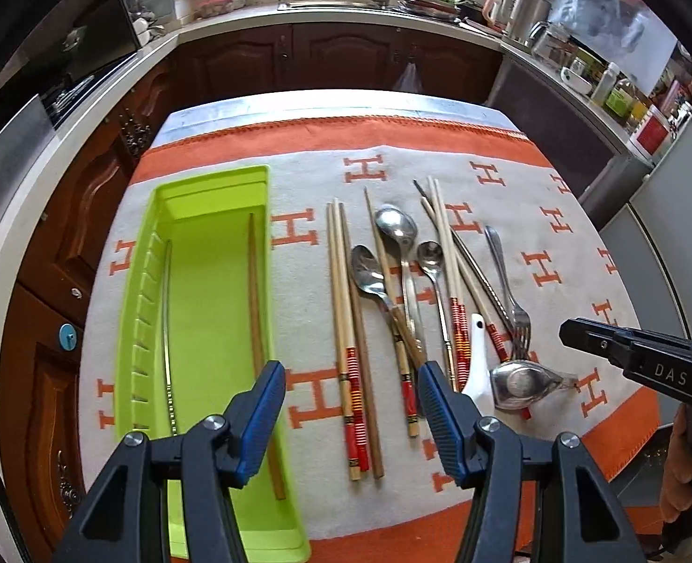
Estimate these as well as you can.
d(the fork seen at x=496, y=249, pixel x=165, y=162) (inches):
16.3
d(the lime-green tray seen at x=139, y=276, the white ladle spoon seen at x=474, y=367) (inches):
10.7
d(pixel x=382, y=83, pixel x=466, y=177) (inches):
28.9
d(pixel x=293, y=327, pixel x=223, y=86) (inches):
35.4
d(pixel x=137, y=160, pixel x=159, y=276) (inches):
17.5
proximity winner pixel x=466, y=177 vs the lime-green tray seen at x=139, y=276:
lime-green tray seen at x=139, y=276
